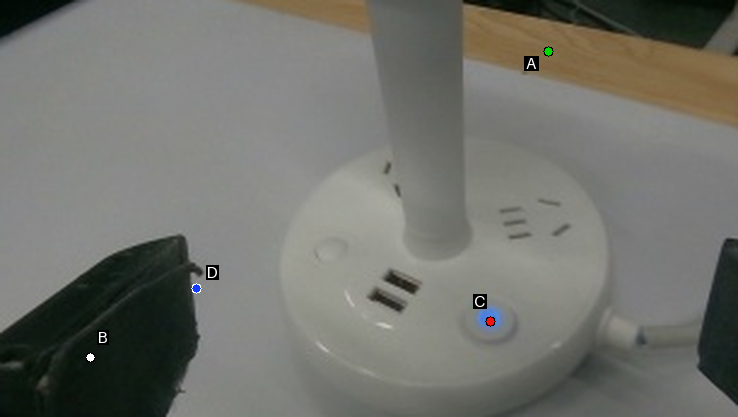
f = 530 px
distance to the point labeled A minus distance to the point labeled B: 287 millimeters
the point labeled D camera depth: 226 millimeters
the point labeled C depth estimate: 157 millimeters
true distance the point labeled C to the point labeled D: 130 millimeters
